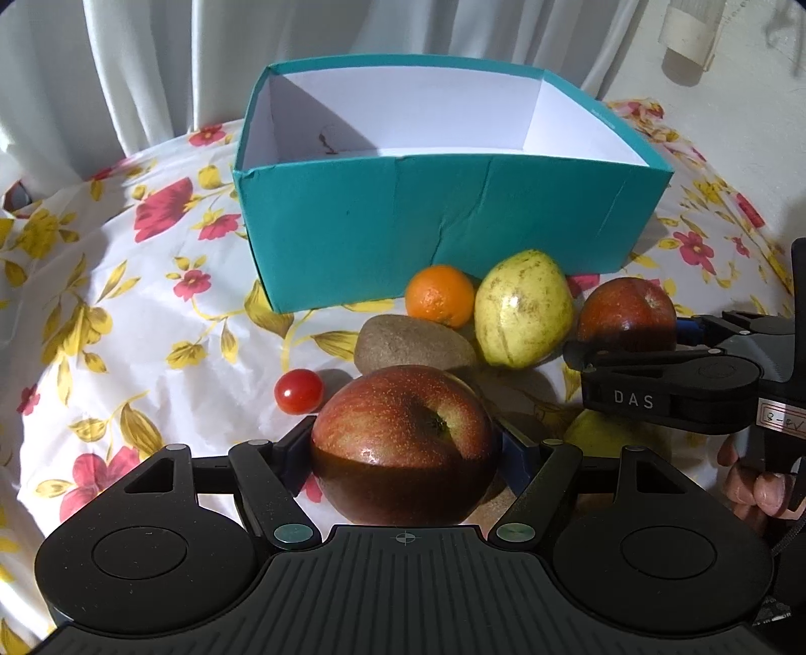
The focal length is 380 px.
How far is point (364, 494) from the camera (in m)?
0.10
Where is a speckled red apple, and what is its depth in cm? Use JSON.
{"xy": [403, 438], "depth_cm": 10.5}
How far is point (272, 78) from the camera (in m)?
0.27
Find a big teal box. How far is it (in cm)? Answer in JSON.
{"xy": [444, 226], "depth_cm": 20.7}
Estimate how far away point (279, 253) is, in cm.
19.7
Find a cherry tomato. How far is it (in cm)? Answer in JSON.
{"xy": [297, 392], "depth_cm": 19.1}
